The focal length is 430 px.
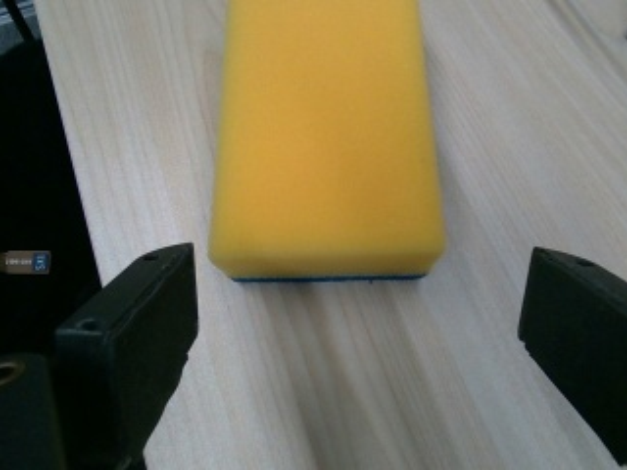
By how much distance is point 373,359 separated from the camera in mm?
147

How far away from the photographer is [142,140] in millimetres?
176

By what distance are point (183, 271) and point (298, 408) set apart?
79 millimetres

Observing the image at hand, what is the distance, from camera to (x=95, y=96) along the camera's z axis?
0.183m

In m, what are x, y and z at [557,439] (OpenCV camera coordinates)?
(0.079, 0.066, 0.137)

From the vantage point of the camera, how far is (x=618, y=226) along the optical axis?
15.7 cm

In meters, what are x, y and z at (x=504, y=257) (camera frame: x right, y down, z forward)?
(0.070, 0.008, 0.155)

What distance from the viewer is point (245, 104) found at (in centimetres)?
14.1

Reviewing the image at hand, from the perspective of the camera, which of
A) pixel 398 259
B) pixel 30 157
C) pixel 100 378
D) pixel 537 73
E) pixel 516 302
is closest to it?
pixel 100 378

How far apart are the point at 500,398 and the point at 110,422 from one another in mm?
124

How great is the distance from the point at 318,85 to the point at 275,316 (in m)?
0.081

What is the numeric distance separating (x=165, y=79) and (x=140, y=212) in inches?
2.43

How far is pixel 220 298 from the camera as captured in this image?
0.155 meters

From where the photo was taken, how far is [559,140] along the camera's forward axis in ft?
0.552

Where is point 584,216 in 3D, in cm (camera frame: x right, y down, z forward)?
(10.2, -0.7, 15.8)

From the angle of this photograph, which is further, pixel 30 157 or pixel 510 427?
pixel 30 157

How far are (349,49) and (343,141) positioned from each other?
0.118ft

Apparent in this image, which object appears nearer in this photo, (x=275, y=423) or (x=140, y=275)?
(x=140, y=275)

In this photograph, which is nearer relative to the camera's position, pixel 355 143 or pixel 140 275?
pixel 140 275

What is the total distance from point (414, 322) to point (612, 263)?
0.248 feet

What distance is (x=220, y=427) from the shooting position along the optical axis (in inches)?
5.60

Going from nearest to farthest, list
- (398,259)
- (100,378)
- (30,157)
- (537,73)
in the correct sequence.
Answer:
1. (100,378)
2. (398,259)
3. (537,73)
4. (30,157)

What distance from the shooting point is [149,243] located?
0.533 feet
